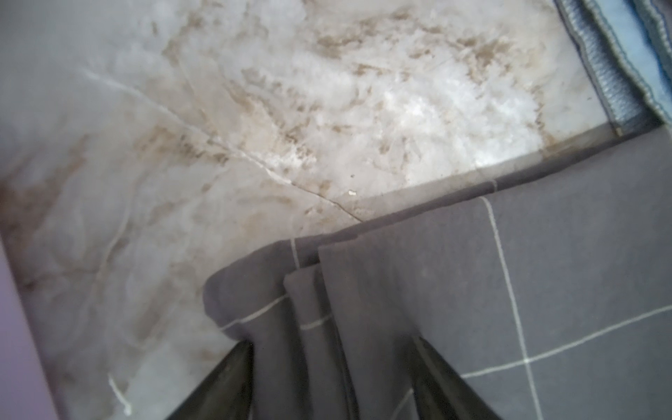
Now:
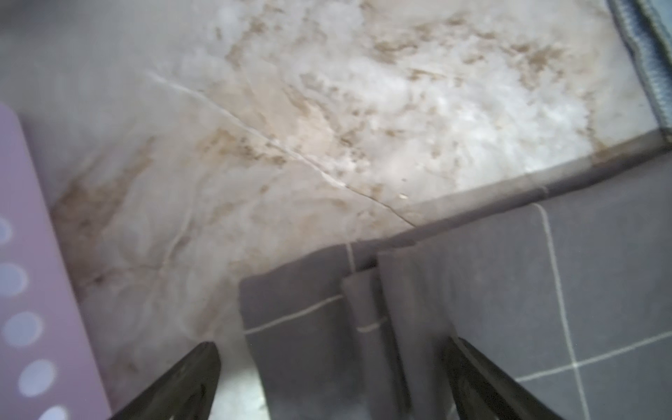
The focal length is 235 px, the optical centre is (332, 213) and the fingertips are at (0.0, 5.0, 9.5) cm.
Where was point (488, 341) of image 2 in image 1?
[437, 336]
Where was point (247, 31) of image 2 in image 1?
[185, 26]
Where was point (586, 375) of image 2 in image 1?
[537, 370]
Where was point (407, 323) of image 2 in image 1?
[349, 319]
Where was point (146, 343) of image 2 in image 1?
[83, 352]
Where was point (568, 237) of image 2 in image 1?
[515, 229]
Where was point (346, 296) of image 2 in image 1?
[289, 293]
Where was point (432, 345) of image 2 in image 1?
[378, 342]
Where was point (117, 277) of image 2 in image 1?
[50, 282]
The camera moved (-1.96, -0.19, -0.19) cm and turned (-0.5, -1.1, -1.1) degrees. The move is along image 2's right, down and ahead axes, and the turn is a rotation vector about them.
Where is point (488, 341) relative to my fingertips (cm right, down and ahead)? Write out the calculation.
Match in image 1: (437, 336)
Lens distortion: small
With the camera's turn undone = (437, 336) rotated by (0.5, 1.1, 1.1) degrees = (440, 336)
Disparity in x = 440 - 488 = -48 px
Pixels from centre = 440 - 332 = 108 px
Depth = (focal length * move right - pixels from centre * move ahead) / disparity = (235 * (-1.96) - 108 * (-0.19)) / (-48) = (-460.6 - (-20.52)) / (-48) = -440.08 / (-48) = 9.2 cm
Right of the camera ~ 6.1 cm
Down from the camera ~ 4.7 cm
Offset = (right, down, depth) - fingertips = (6.1, 4.7, 9.2) - (0.0, 5.0, 9.5) = (6.1, -0.3, -0.3) cm
Is that point where the fingertips would close? no
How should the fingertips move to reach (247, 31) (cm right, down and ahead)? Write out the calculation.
Match in image 1: (185, 26)
Lens distortion: small
With the camera's turn undone = (185, 26) rotated by (0.5, 1.1, 1.1) degrees = (194, 22)
Disparity in x = 194 - 247 = -53 px
Pixels from centre = 194 - 332 = -138 px
Depth = (focal length * move right - pixels from centre * move ahead) / disparity = (235 * (-1.96) - (-138) * (-0.19)) / (-53) = (-460.6 - 26.22) / (-53) = -486.82 / (-53) = 9.2 cm
Right of the camera ~ -3.3 cm
Down from the camera ~ -6.7 cm
Offset = (right, down, depth) - fingertips = (-3.3, -6.7, 9.2) - (0.0, 5.0, 9.5) = (-3.3, -11.7, -0.3) cm
Is that point where the fingertips would close? no
